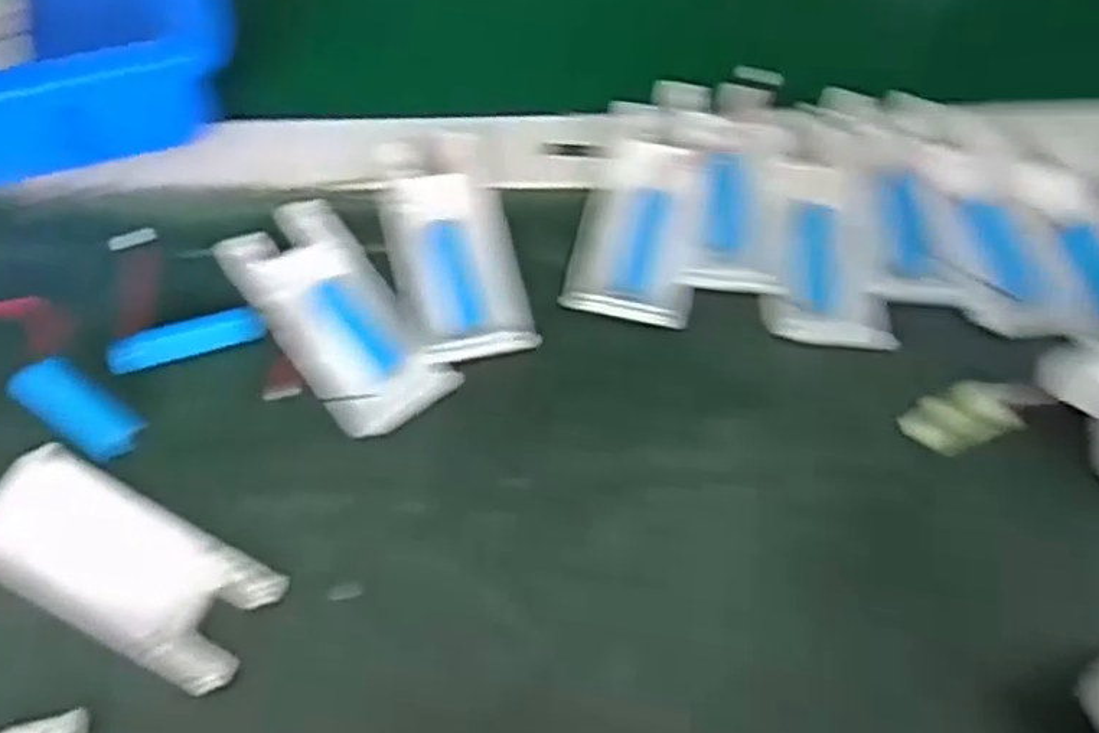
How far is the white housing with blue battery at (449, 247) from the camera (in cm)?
39.5
